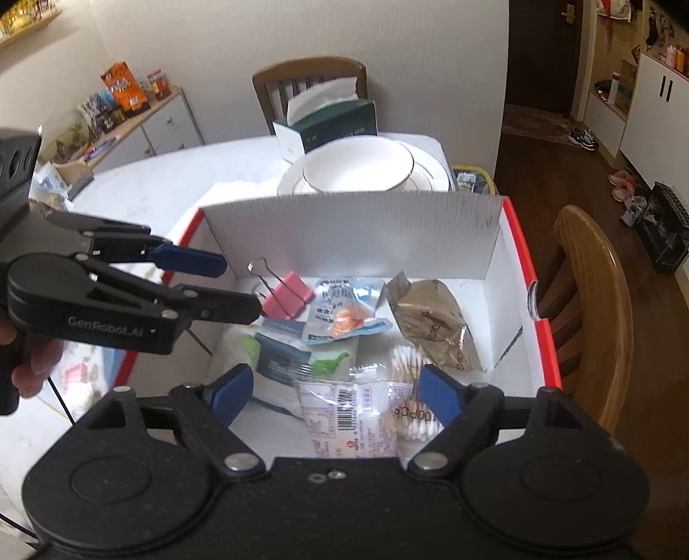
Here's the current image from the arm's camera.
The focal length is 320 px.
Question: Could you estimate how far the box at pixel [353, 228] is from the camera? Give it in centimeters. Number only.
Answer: 28.2

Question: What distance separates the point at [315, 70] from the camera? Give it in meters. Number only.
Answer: 0.928

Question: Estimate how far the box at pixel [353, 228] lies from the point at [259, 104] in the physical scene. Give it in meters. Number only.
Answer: 1.145

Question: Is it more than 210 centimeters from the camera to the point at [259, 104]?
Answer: No

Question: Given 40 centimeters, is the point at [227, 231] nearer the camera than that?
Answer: Yes

